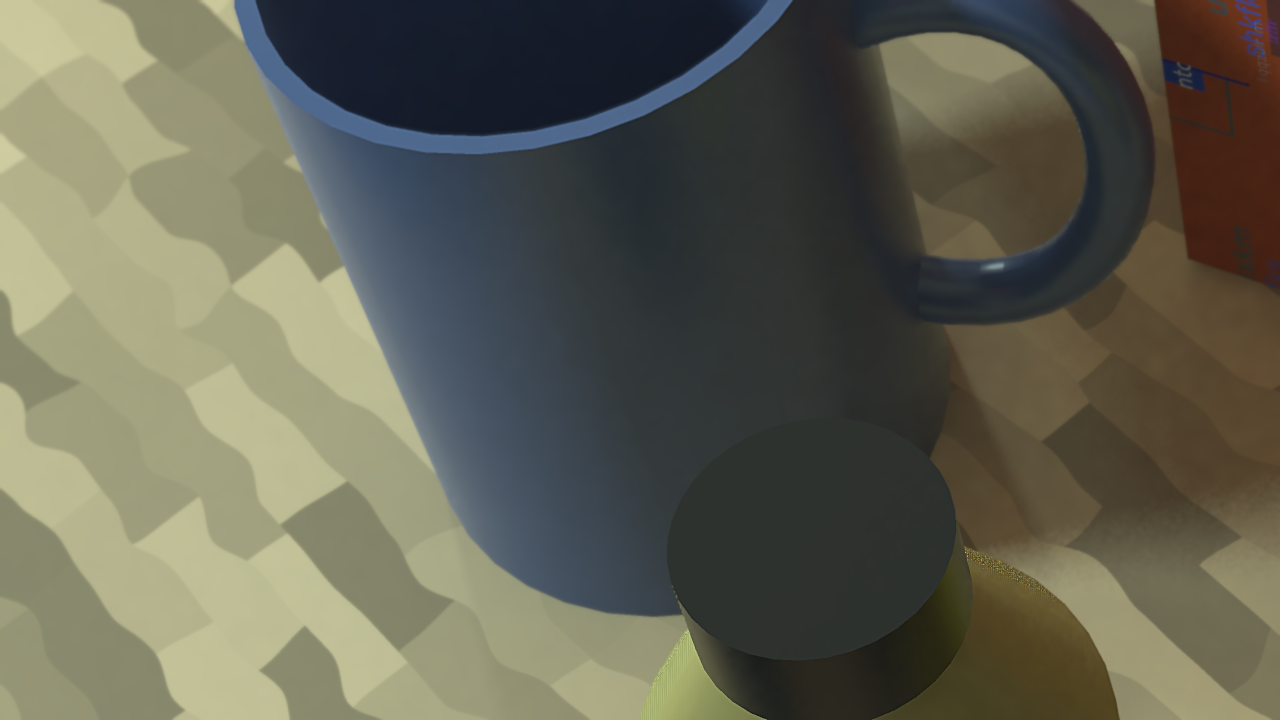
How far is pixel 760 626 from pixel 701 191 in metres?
0.109

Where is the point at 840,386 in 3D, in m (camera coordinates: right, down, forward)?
(0.029, 0.004, 0.471)

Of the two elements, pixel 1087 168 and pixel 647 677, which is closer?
pixel 1087 168

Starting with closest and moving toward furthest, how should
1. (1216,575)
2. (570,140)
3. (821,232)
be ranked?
(570,140), (821,232), (1216,575)

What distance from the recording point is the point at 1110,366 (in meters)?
0.508

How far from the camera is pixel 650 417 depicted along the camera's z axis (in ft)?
1.503

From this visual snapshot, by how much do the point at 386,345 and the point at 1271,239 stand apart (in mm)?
136

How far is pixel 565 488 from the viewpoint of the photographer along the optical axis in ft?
1.554

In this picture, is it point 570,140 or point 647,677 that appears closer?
point 570,140

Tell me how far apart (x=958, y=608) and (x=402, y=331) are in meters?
0.145

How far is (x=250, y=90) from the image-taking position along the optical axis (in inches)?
23.05

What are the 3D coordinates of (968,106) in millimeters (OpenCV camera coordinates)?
(55, -42, 547)

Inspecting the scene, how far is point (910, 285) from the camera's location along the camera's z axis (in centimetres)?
48.1

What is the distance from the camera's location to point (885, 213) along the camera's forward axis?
46.5 cm

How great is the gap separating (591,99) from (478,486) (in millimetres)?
71

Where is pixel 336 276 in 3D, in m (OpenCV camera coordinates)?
(-0.051, -0.014, 0.554)

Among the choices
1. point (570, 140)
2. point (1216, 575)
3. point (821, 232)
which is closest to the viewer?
point (570, 140)

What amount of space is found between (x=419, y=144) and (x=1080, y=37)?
0.091 meters

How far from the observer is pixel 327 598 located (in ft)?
1.681

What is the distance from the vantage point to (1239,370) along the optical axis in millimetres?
502

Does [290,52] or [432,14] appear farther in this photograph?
[432,14]

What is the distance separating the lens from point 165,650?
0.513 meters

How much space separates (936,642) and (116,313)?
25.7cm
